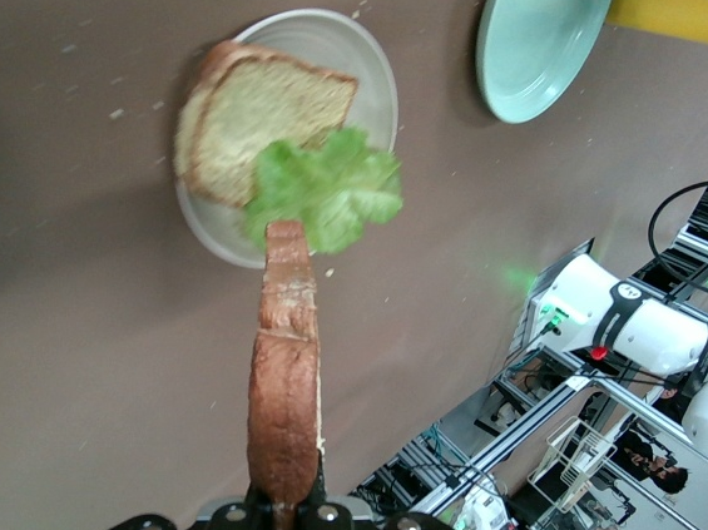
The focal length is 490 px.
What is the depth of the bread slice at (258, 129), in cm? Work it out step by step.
True span ≈ 10.7 cm
Edge pixels: (232, 205), (285, 54)
Apparent span = √((285 - 232)² + (205 - 54)²) = 160 px
Depth = focal length × true span / apparent span = 490 × 10.7 / 160 = 32.8 cm
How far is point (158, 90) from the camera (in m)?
0.313
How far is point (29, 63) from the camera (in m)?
0.264
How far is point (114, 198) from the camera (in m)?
0.333
